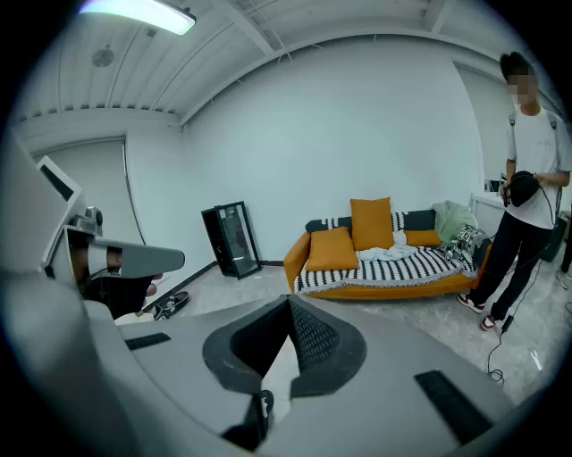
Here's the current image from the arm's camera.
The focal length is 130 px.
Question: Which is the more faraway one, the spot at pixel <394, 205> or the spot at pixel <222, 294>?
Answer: spot at pixel <222, 294>

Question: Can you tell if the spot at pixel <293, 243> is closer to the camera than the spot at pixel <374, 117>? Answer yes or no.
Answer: no

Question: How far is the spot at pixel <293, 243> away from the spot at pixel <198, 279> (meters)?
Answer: 1.76

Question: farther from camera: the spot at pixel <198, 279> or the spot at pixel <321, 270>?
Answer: spot at pixel <198, 279>

